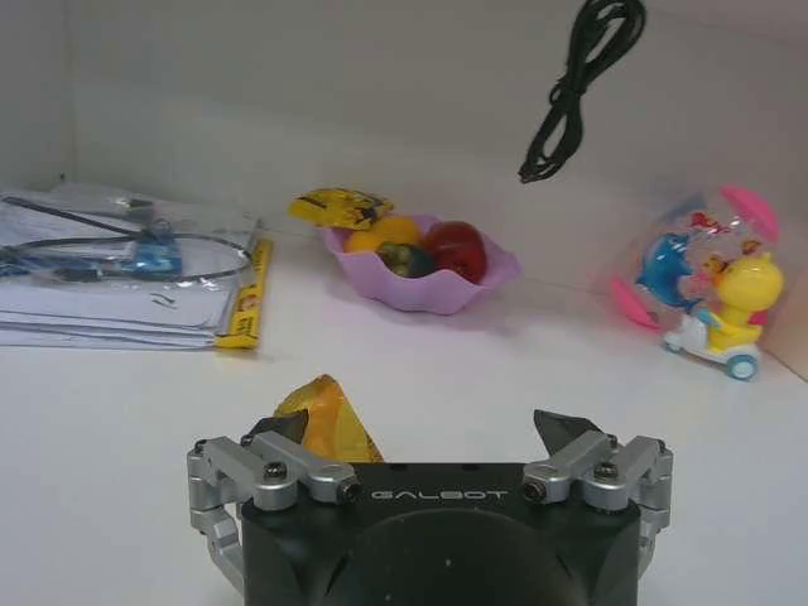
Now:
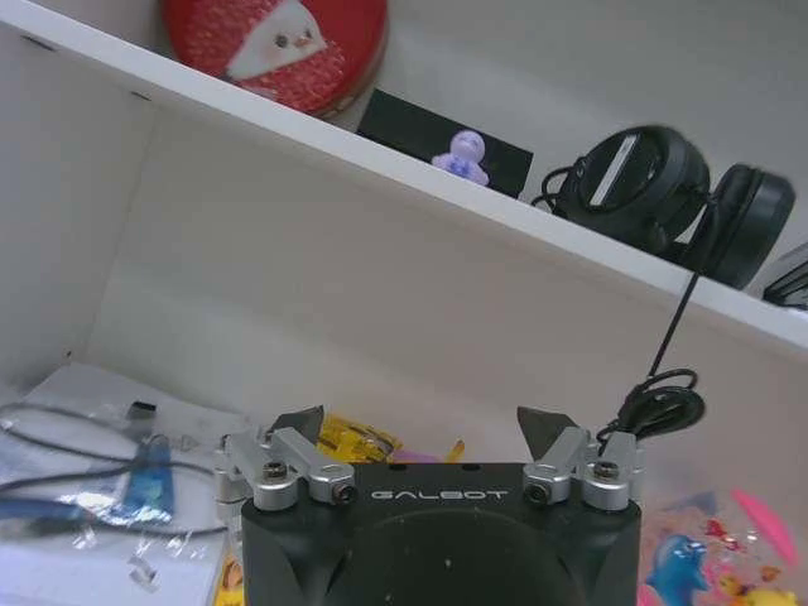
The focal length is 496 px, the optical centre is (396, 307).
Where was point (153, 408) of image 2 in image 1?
[150, 204]
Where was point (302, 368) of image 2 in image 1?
[284, 151]
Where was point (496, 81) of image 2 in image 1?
out of view
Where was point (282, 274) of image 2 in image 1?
[240, 53]
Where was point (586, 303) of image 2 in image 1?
[558, 20]
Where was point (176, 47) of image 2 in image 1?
out of view
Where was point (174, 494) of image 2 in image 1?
[181, 253]
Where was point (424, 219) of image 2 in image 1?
out of view
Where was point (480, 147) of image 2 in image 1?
out of view
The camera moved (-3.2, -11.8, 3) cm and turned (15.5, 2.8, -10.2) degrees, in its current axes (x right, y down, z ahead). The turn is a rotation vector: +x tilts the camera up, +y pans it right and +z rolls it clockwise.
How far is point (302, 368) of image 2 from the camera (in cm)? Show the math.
In image 1: (284, 151)
Lens distortion: small
Corrected for the turn = (284, 151) rotated by (-15.5, -2.8, 10.2) degrees = (281, 270)
Shift in y = 270 - 368 = -98 px
Pixels from centre = 270 - 307 = -37 px
Depth = (focal length × move down - pixels from centre × move ahead) / shift = (496 × (-11.8) - (-37) × 3) / (-98) = (-5852.8 - (-111)) / (-98) = -5741.8 / (-98) = 58.6 cm
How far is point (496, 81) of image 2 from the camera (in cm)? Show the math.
In image 1: out of view, so can't triangulate
Depth ≈ 52.4 cm
